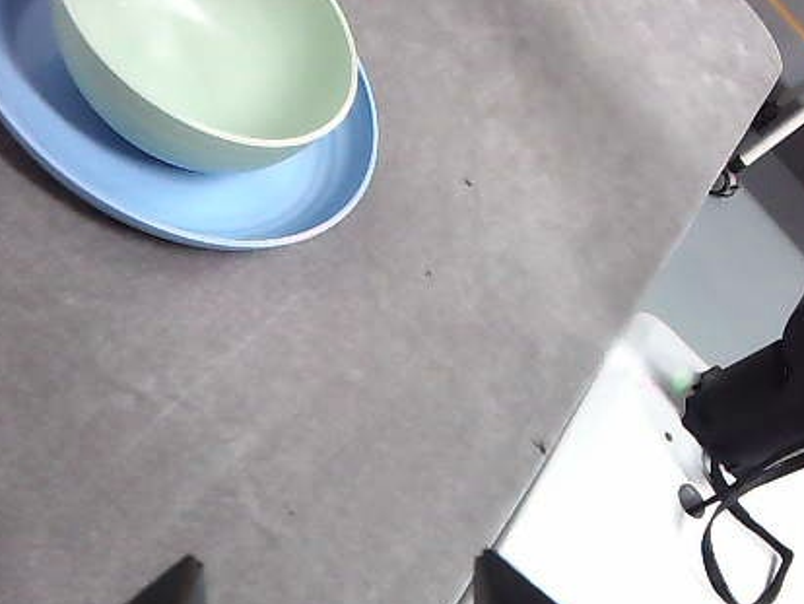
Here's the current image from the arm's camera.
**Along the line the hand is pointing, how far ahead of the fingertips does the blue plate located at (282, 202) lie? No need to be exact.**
The blue plate located at (282, 202): 32 cm.

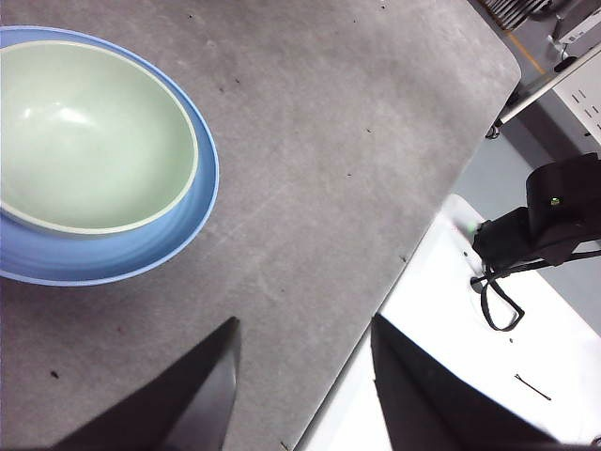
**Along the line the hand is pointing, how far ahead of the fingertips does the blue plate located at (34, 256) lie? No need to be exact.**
The blue plate located at (34, 256): 10 cm.

